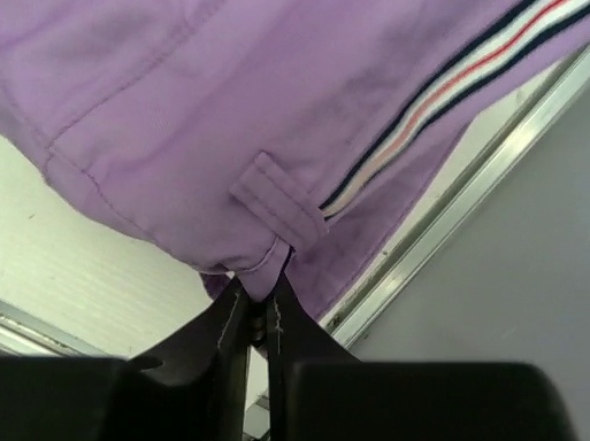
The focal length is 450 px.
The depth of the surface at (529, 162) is 213 millimetres.
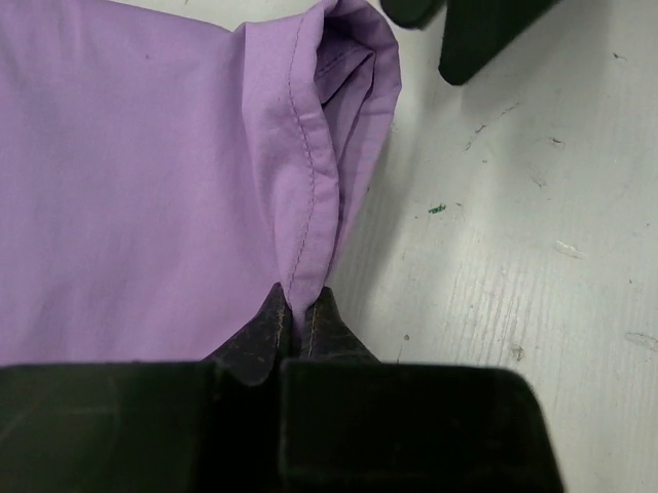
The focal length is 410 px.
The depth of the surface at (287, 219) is 136 millimetres.
